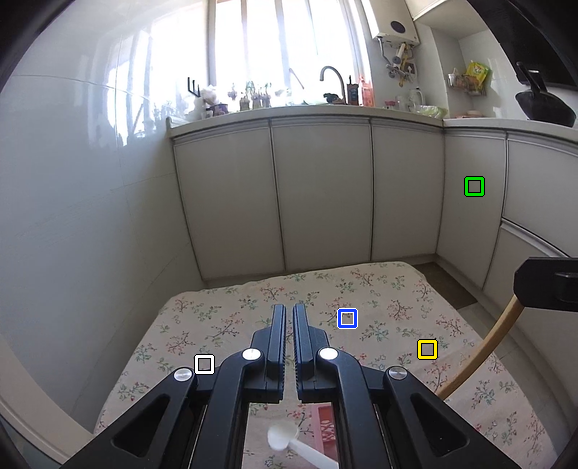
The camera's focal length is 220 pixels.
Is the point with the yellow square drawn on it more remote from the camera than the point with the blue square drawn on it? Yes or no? No.
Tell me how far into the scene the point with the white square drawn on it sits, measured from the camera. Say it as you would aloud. Three hundred one millimetres.
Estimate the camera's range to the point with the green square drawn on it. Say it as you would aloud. Six hundred sixty-one millimetres.
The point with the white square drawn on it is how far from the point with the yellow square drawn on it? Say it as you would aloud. Three hundred fifty-four millimetres.
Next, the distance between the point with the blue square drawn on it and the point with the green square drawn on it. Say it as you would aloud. Eight hundred twenty-eight millimetres.
